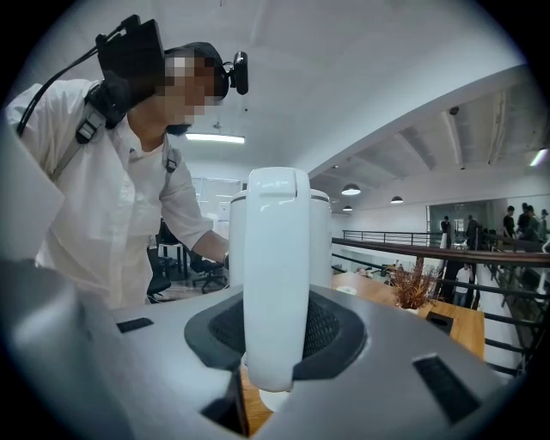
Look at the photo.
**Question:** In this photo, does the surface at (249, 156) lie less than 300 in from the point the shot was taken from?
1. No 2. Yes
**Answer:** 2

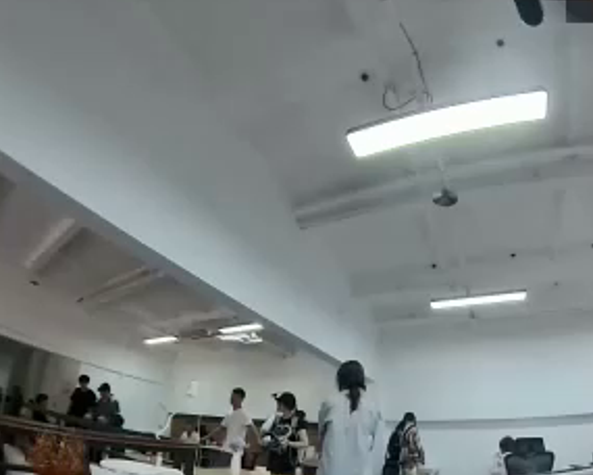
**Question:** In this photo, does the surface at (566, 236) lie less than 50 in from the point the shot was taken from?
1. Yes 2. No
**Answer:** 2

